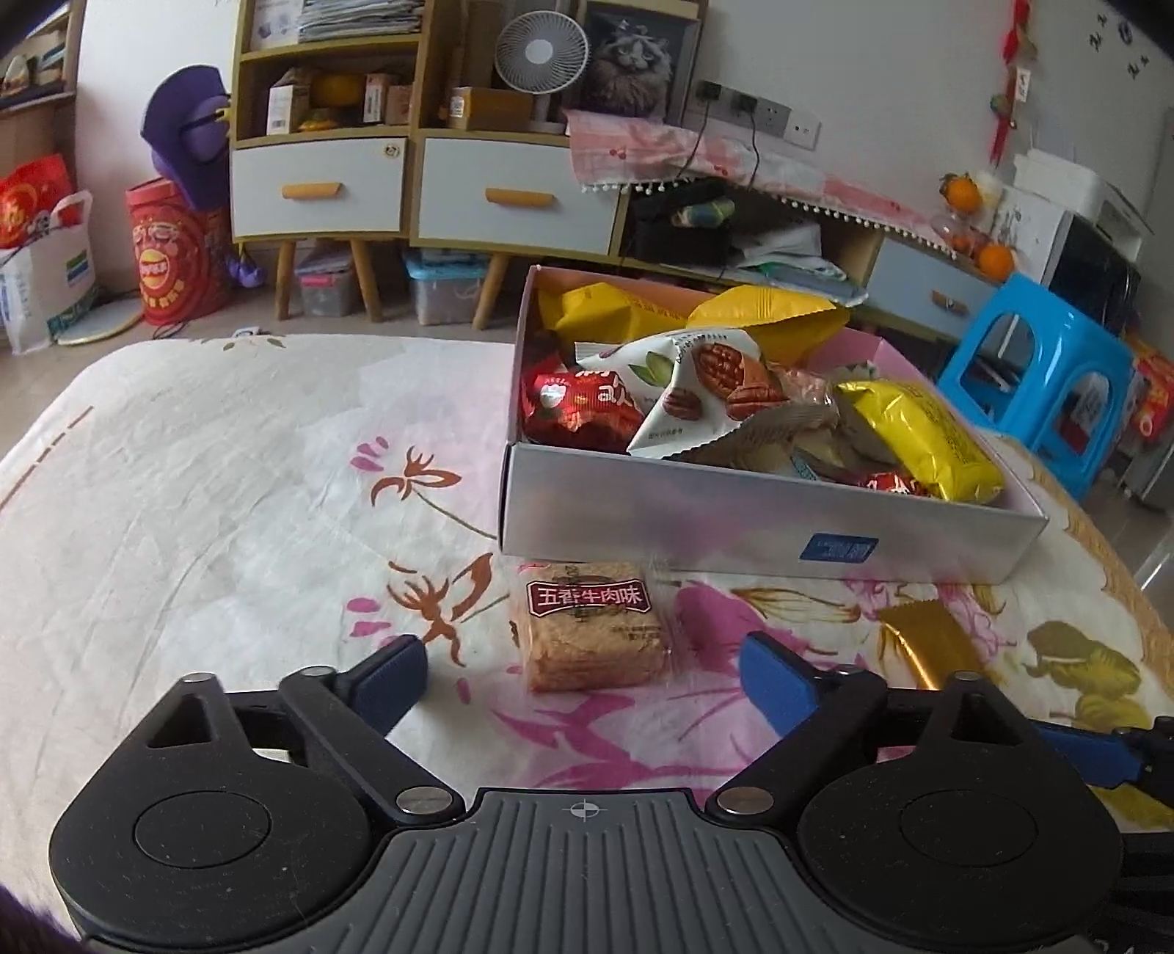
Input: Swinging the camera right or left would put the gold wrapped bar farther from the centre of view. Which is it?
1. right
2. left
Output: 2.
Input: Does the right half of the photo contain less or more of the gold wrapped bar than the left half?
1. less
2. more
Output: 2.
